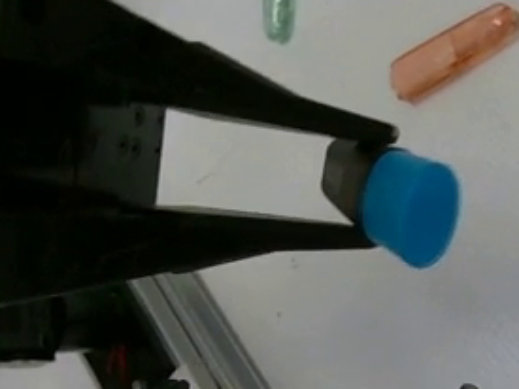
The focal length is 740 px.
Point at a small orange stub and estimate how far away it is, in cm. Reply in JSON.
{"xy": [425, 70], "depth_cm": 43.8}
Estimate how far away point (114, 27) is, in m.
0.18
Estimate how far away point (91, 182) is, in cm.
19.0
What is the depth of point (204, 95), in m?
0.19
